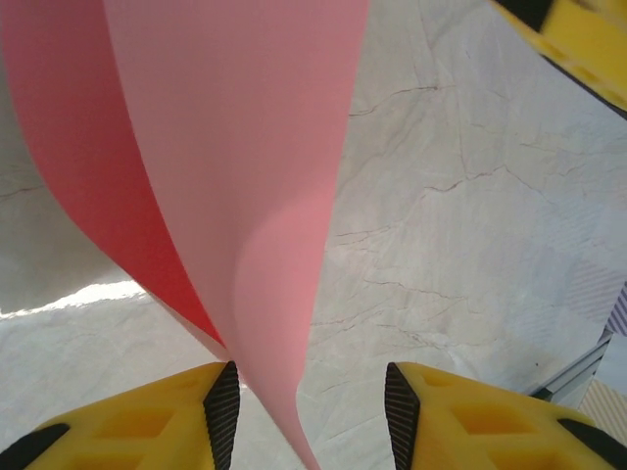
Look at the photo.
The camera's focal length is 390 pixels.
Sideways, where's the pink paper seen at x=238, y=87 compared to the fingertips?
[A] 2cm right
[B] 2cm left
B
Approach-axis distance from fingertips to the pink paper seen at x=238, y=87, please.
[A] 5cm
[B] 9cm
[C] 3cm
A
